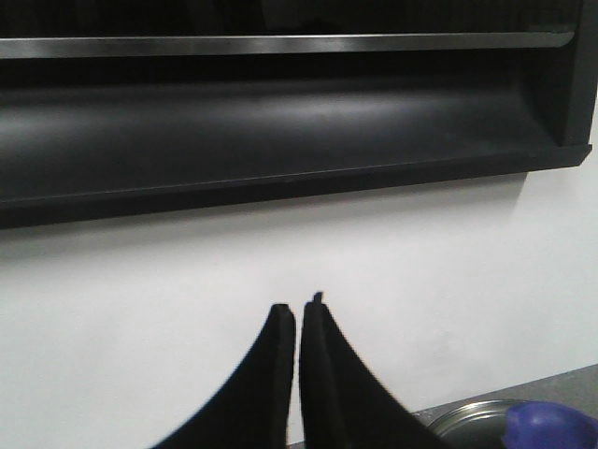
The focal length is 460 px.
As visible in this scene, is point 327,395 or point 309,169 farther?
point 309,169

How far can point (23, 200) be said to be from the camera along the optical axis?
32.9 cm

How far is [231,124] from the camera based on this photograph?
0.396 metres

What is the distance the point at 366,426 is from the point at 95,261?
0.415 m

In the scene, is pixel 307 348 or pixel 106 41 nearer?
pixel 307 348

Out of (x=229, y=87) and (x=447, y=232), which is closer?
(x=229, y=87)

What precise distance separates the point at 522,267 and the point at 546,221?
0.206 feet

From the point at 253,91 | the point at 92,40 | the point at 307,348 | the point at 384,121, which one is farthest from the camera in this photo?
the point at 384,121

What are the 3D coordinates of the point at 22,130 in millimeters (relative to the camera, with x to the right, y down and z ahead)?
(-210, -55, 350)

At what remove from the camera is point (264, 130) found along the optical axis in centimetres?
40.3

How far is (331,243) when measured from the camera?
495 mm

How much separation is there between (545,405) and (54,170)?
1.228ft

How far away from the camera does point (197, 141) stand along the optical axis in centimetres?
38.3

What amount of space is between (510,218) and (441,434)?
11.94 inches

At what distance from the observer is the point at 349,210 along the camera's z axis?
19.40 inches

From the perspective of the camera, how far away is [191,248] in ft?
1.478

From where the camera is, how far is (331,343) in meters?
0.086

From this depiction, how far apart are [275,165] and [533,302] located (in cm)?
40.9

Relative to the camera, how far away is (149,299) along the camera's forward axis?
0.450 metres

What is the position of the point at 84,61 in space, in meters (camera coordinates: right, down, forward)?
(-0.170, -0.113, 0.366)

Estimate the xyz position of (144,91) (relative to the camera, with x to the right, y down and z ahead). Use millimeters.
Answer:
(-129, -93, 381)

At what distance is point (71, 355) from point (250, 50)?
0.329 m

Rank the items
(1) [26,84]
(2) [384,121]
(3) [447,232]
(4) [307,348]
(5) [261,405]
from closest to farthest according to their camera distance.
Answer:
(5) [261,405]
(4) [307,348]
(1) [26,84]
(2) [384,121]
(3) [447,232]
